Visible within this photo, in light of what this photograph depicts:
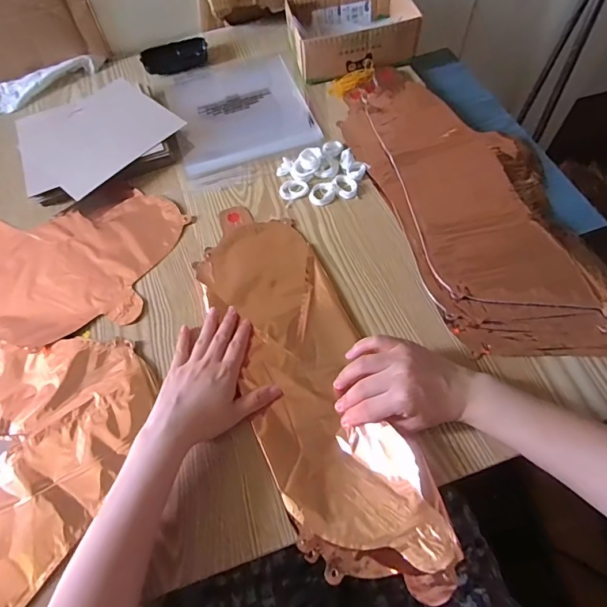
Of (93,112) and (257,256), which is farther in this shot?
(93,112)

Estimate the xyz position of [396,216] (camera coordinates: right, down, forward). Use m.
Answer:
(0.117, -0.111, 0.544)

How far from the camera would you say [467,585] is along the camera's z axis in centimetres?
47.9

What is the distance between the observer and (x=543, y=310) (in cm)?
48.3

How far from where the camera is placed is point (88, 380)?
1.500ft

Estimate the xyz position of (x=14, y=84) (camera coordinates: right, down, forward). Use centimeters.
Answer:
(-50.2, -37.9, 69.9)

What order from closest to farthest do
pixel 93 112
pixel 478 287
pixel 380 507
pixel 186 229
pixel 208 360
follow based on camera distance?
1. pixel 380 507
2. pixel 208 360
3. pixel 478 287
4. pixel 186 229
5. pixel 93 112

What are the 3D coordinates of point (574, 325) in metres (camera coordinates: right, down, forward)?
(0.288, 0.022, 0.475)

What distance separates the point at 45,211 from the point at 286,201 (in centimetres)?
33.9

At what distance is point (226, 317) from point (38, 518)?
0.261 m

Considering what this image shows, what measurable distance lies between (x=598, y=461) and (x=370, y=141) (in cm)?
44.8

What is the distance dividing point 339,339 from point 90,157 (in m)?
0.433

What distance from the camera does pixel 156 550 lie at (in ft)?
1.270

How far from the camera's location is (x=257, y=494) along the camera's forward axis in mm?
406

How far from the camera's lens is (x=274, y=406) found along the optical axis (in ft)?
1.437

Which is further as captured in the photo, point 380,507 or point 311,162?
point 311,162

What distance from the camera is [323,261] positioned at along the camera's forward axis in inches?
20.33

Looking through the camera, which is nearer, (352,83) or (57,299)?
(57,299)

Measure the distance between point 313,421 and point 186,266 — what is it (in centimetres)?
24.2

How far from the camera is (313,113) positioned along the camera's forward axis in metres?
0.632

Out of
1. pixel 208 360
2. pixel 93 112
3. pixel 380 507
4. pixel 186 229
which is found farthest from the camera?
pixel 93 112

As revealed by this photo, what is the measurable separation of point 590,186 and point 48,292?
96.2 cm

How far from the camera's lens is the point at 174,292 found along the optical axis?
0.509m
